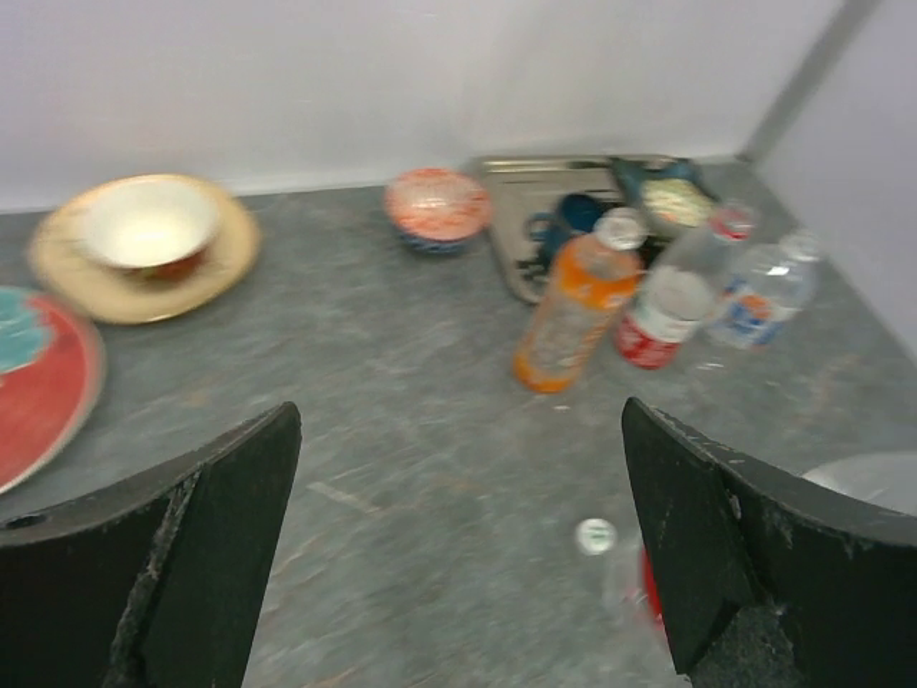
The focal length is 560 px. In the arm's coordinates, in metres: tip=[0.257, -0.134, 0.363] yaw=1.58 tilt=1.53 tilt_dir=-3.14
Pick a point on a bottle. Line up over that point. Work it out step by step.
Bottle: pixel (596, 268)
Spot straight below the gripper: (384, 644)
Gap right in the picture ≈ 0.132 m
Gap up in the picture ≈ 0.236 m
Picture right, in the arm's axes = (cos(yaw), sin(yaw)) = (cos(1.58), sin(1.58)) = (-0.009, 1.000)
Picture up, in the arm's axes = (-sin(yaw), cos(yaw)) = (-1.000, -0.009)
Move = gap right × picture right + gap up × picture up = 0.132 × (-0.009, 1.000) + 0.236 × (-1.000, -0.009) = (-0.237, 0.130) m
New position = tip + move = (0.257, -0.134) + (-0.237, 0.130) = (0.020, -0.004) m
Length of the move = √((-0.237)² + 0.130²) = 0.270 m
Lined up to begin with (within 0.02 m)? 0.270 ≥ 0.02, so no
